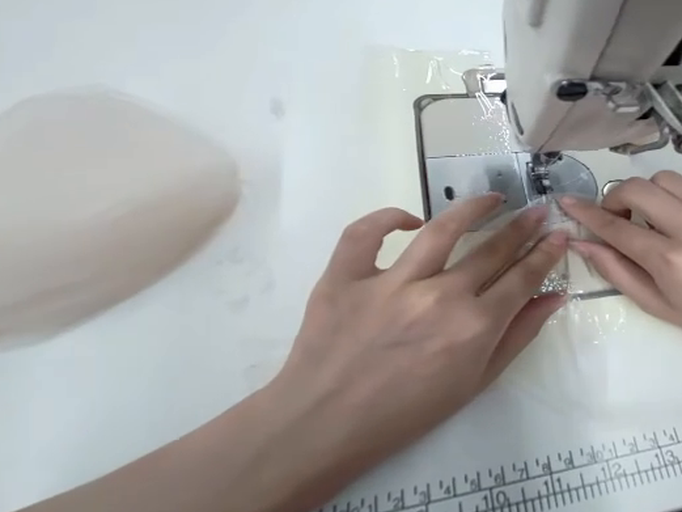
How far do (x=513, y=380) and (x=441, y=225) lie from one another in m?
0.10

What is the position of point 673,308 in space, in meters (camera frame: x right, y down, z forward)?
(0.139, 0.038, 0.156)

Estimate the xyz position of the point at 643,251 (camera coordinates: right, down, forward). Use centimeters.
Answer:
(12.3, 0.2, 15.4)

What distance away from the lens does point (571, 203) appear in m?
0.20

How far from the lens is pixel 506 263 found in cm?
18.7

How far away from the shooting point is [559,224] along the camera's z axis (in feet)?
0.70

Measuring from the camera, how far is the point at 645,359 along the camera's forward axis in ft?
0.59

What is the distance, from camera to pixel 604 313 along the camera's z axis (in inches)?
7.58

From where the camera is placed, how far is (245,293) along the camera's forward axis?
0.25m

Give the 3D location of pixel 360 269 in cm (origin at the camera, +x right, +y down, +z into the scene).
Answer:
(0.7, 0.7, 18.6)

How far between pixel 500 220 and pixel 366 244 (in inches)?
3.07

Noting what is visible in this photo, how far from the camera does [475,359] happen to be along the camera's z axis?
0.17 metres

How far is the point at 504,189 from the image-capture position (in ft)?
0.75

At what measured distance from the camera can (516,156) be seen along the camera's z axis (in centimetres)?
23.1
